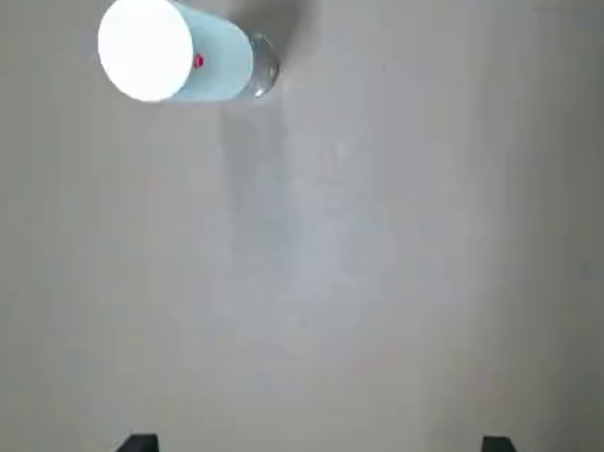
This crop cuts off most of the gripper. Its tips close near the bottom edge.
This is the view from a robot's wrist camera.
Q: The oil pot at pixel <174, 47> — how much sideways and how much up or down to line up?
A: left by 9.8 cm / up by 15.5 cm
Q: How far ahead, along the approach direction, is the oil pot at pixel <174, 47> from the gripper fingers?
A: 18.0 cm
